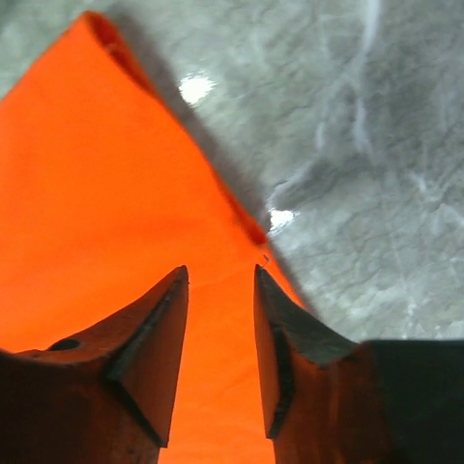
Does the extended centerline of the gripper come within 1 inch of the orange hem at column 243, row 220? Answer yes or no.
yes
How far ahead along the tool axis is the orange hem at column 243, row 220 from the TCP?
1.5 inches
